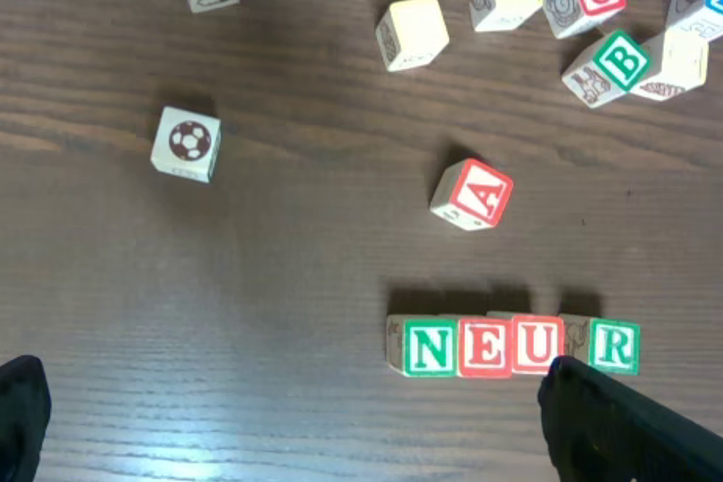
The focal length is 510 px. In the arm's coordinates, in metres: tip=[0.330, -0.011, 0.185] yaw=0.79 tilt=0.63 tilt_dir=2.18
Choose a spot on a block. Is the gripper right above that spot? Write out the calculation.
Block: pixel (413, 39)
Where the gripper would land: (241, 322)
Gap right in the image: about 0.091 m
Gap up in the image: about 0.157 m
Image right, in the arm's axes = (cos(yaw), sin(yaw)) = (cos(0.79), sin(0.79)) = (0.704, 0.710)
Image up, in the arm's axes = (-sin(yaw), cos(yaw)) = (-0.710, 0.704)
Move = gap right * image right + gap up * image up = 0.091 * (0.704, 0.710) + 0.157 * (-0.710, 0.704) = (-0.047, 0.175) m
Goal = tip + move = (0.330, -0.011) + (-0.047, 0.175) = (0.283, 0.164) m
Distance to move = sqrt((-0.047)^2 + 0.175^2) = 0.181 m
Lined up (within 0.02 m)? 0.181 >= 0.02, so no
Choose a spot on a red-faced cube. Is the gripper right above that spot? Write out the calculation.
Red-faced cube: pixel (476, 188)
Where the gripper would land: (241, 322)
Gap right in the image: about 0.125 m
Gap up in the image: about 0.074 m
Image right, in the arm's axes = (cos(yaw), sin(yaw)) = (cos(0.79), sin(0.79)) = (0.704, 0.710)
Image up, in the arm's axes = (-sin(yaw), cos(yaw)) = (-0.710, 0.704)
Move = gap right * image right + gap up * image up = 0.125 * (0.704, 0.710) + 0.074 * (-0.710, 0.704) = (0.035, 0.141) m
Goal = tip + move = (0.330, -0.011) + (0.035, 0.141) = (0.365, 0.130) m
Distance to move = sqrt(0.035^2 + 0.141^2) = 0.145 m
Lined up (within 0.02 m)? 0.145 >= 0.02, so no
